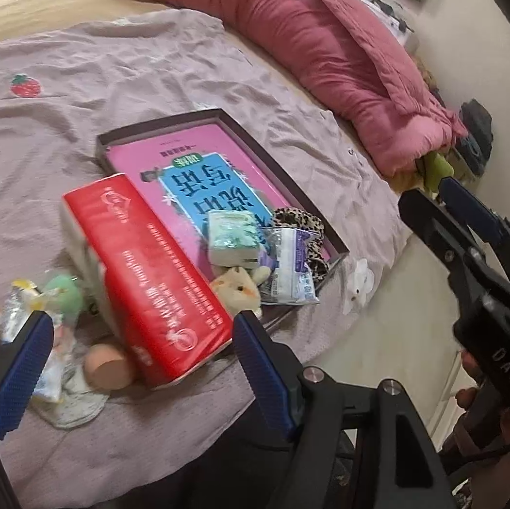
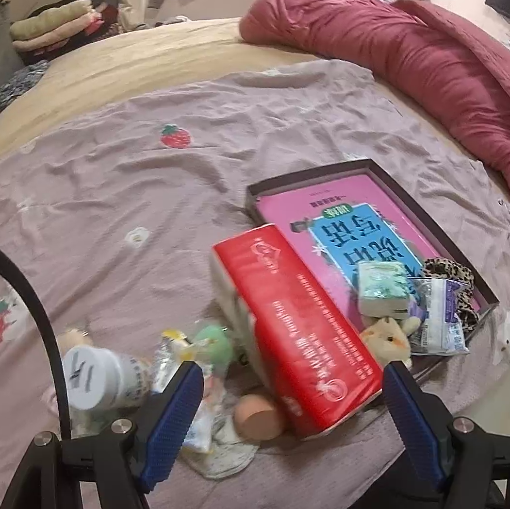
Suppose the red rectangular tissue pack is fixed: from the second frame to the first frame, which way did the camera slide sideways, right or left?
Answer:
Right.
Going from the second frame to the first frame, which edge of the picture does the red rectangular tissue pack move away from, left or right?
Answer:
Right.
